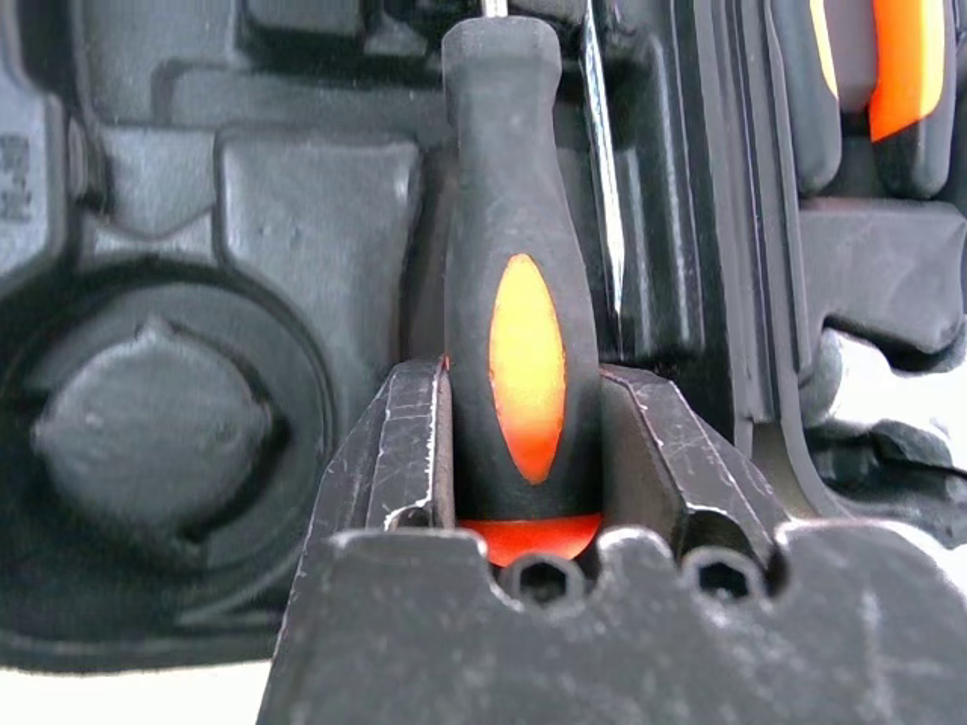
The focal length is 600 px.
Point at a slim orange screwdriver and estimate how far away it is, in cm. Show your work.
Pixel: (522, 340)
Endpoints: (445, 285), (586, 277)
Apparent span = sqrt((586 - 445)^2 + (285 - 277)^2) = 141 px
True span: about 2.0 cm
Distance = focal length * true span / apparent span = 600 * 2.0 / 141 = 8.5 cm
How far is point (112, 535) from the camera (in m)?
0.090
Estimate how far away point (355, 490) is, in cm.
6.3
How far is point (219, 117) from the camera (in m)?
0.109
